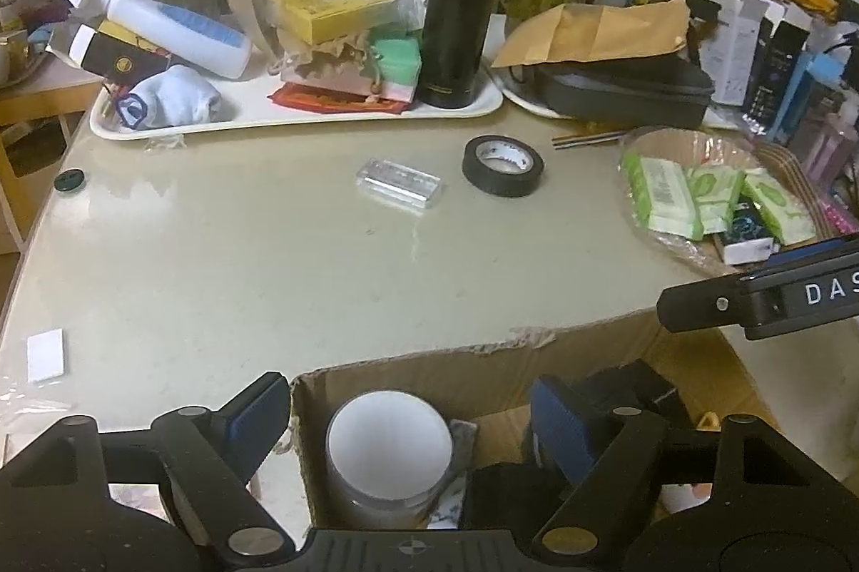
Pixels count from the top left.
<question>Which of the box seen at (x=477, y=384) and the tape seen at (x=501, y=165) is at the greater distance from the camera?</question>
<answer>The tape</answer>
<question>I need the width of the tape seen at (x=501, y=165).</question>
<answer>6.9cm</answer>
